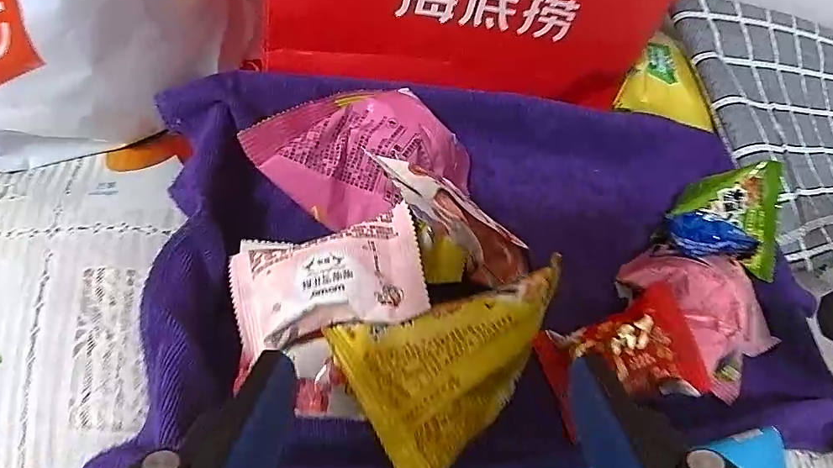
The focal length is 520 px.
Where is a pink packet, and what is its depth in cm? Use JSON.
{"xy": [313, 150], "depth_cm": 20.5}
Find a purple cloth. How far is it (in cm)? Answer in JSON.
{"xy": [583, 185], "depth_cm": 31.0}
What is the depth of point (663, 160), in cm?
32.5
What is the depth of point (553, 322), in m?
0.247
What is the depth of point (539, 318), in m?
0.174
